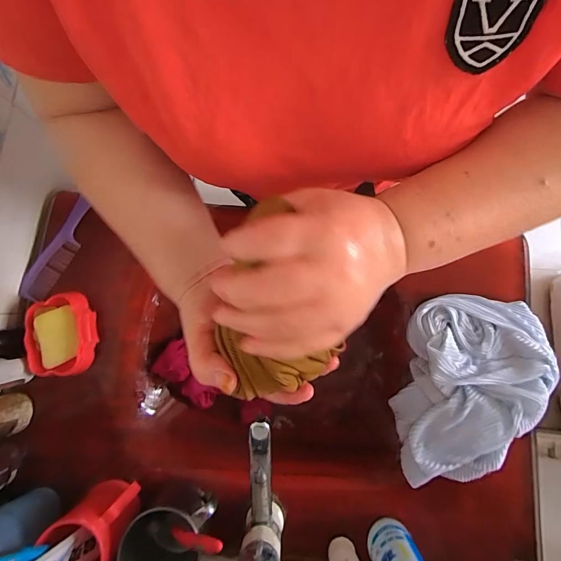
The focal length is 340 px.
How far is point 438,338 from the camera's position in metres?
0.503

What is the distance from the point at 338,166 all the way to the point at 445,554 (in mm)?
557

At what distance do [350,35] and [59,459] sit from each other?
2.169ft

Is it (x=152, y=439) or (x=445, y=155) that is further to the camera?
(x=152, y=439)

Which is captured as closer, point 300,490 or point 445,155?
point 445,155

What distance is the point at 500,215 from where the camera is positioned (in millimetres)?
232

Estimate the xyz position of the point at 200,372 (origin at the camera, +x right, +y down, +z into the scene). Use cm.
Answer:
(-5.7, 6.3, 25.8)

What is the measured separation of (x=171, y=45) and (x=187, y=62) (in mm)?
13

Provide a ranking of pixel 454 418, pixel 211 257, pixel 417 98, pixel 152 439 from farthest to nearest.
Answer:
pixel 152 439 → pixel 454 418 → pixel 211 257 → pixel 417 98

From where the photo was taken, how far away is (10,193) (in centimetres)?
50.9

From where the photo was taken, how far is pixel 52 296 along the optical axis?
1.763 feet

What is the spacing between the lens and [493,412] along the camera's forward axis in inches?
19.41

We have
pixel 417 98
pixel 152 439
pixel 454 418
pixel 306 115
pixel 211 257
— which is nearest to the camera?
pixel 417 98

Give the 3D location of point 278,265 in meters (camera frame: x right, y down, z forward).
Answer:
(-0.001, -0.010, 0.194)

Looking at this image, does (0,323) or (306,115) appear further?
(0,323)

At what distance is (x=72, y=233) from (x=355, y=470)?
23.11 inches

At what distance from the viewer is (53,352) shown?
0.538m

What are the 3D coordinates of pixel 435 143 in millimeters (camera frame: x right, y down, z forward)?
(111, -99, 232)

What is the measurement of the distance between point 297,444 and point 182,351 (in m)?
0.243

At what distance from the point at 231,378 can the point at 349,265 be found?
116 mm

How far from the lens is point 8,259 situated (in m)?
0.529

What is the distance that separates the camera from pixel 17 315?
0.563 metres

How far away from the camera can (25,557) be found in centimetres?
41.0
